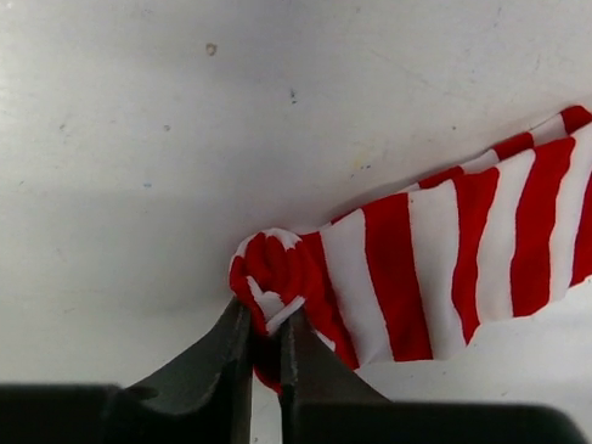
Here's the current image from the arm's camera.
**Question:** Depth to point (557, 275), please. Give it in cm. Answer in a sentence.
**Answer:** Point (557, 275) has a depth from the camera of 19.7 cm.

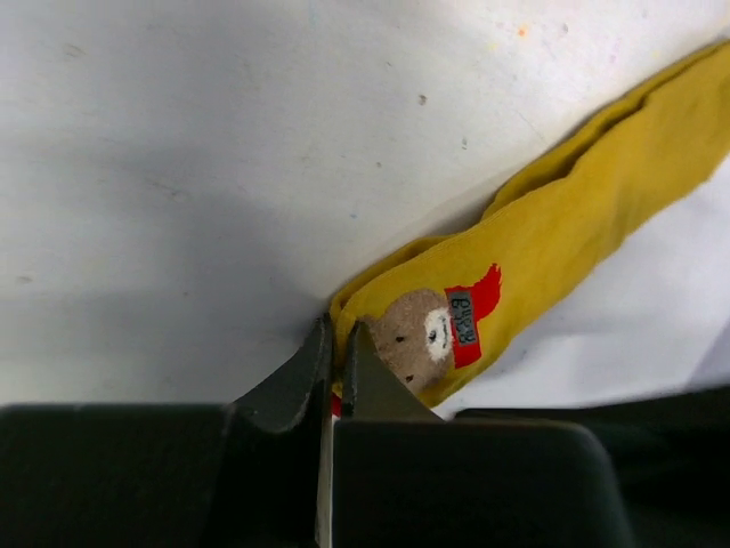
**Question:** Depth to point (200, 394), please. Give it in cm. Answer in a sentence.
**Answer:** Point (200, 394) has a depth from the camera of 13.7 cm.

